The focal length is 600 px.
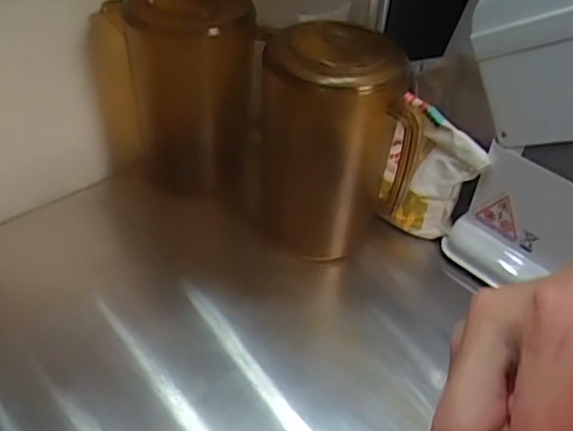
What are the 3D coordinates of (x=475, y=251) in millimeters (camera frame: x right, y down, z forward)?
(277, 53, 887)

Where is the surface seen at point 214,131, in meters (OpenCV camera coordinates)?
(-0.114, -0.132, 0.947)

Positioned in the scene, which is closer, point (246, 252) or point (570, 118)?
point (570, 118)

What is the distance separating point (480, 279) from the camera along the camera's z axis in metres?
0.894

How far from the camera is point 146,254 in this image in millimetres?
1061

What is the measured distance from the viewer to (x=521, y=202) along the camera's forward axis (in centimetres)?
80.4

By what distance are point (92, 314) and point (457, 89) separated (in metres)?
0.774

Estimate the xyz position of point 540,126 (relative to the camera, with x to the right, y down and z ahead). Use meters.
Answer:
(0.306, -0.107, 0.728)

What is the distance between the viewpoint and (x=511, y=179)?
797 millimetres

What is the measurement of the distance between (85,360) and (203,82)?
65.2cm

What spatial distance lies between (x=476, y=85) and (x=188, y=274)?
590 millimetres

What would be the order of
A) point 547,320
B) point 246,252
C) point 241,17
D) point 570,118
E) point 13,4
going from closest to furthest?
1. point 547,320
2. point 570,118
3. point 241,17
4. point 13,4
5. point 246,252

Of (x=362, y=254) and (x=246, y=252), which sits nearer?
(x=362, y=254)

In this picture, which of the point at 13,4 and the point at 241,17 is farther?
the point at 13,4

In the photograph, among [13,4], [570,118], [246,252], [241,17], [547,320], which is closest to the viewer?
[547,320]

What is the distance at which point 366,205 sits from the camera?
2.815 feet

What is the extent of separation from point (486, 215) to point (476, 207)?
18 mm

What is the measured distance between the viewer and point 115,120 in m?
1.062

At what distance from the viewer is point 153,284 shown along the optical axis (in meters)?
1.111

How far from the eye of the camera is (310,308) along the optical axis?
872 millimetres

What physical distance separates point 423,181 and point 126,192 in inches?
18.74

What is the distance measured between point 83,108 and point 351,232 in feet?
1.825

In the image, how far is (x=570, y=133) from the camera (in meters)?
0.707
